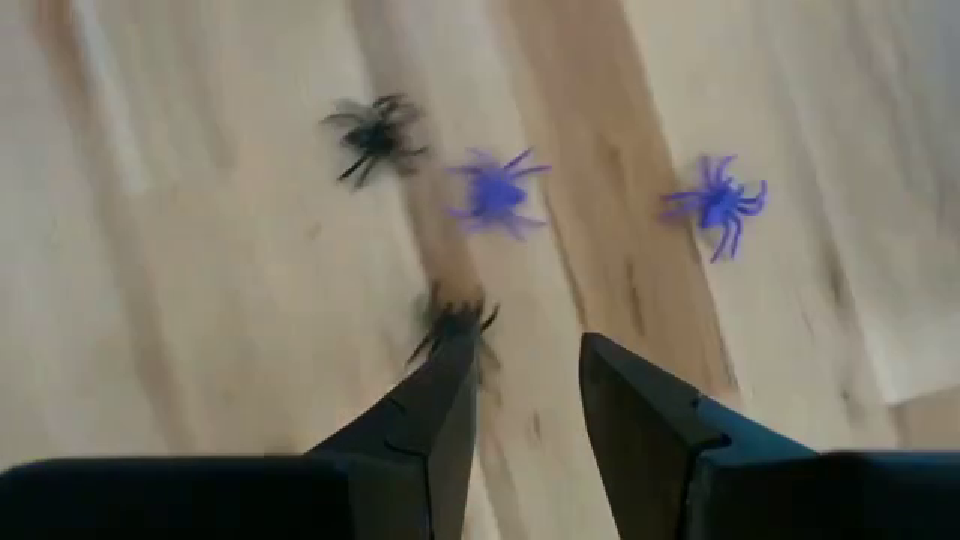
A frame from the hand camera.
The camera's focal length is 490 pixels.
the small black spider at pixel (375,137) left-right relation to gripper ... left
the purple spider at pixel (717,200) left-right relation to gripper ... right
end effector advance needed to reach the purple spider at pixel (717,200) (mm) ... 63
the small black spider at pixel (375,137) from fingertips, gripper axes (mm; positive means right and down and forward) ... [-48, -40, 71]
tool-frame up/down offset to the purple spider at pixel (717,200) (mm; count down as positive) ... -21
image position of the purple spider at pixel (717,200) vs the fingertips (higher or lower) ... higher
